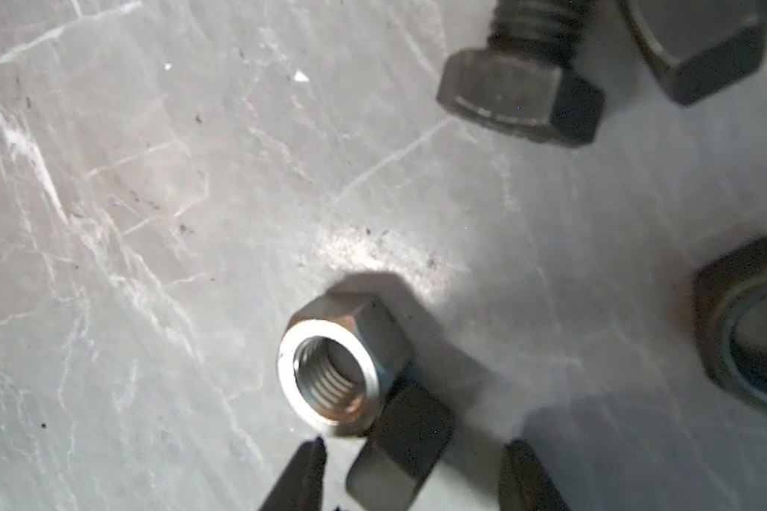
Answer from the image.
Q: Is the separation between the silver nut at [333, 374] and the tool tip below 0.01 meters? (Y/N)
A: N
